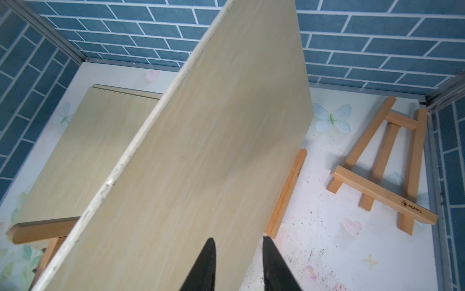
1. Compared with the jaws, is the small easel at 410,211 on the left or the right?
right
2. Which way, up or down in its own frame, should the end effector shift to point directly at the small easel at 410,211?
down
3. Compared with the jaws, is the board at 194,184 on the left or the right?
left
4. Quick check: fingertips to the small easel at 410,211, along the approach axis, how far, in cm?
18.3 centimeters
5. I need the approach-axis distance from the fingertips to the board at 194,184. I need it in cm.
6.5 centimeters
